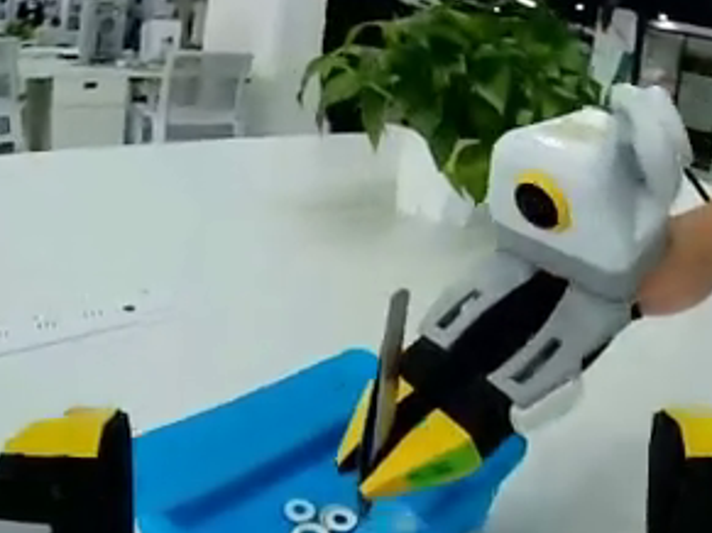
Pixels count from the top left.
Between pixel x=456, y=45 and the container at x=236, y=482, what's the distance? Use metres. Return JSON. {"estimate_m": 0.559}
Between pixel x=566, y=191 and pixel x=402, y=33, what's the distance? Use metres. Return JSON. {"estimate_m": 0.580}
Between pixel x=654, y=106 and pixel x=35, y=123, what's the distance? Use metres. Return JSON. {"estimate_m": 2.766}
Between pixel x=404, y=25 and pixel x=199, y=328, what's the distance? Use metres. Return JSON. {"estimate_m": 0.527}
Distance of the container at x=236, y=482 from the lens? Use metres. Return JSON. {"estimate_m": 0.256}
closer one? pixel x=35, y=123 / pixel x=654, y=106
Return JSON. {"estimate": "pixel x=654, y=106"}
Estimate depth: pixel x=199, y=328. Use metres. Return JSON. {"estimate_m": 0.400}
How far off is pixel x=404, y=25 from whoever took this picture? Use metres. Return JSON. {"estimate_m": 0.686}
